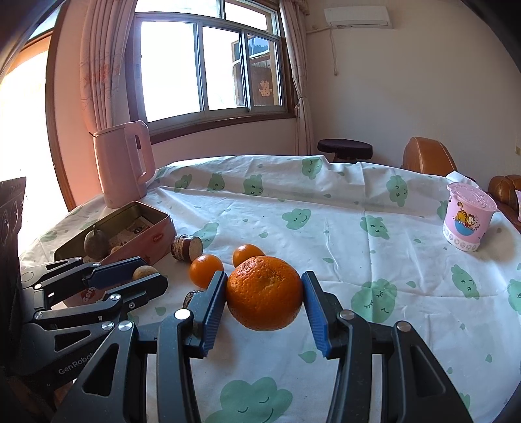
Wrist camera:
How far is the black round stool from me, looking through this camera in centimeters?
171.3
